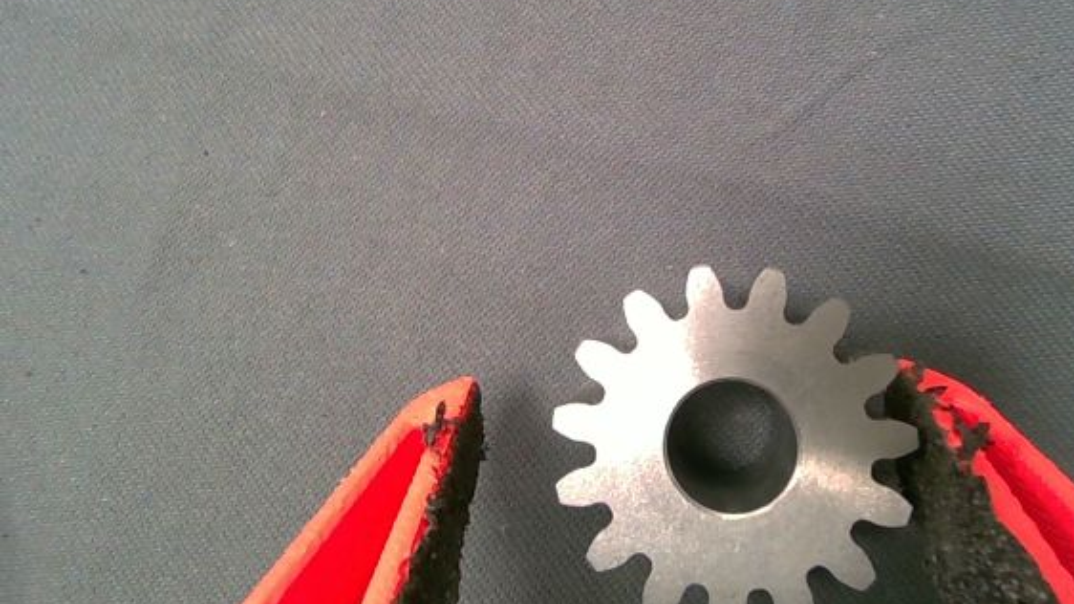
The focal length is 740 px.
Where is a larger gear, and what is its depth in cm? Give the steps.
Pixel: (736, 536)
Edges: (597, 453), (902, 453)
Apparent size = 902 - 597 = 305 px
Actual size ≈ 3.5 cm
Depth = focal length * actual size / apparent size = 740 * 3.5 / 305 = 8.5 cm
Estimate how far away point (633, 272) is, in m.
0.112
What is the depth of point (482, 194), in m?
0.117
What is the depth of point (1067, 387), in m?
0.103
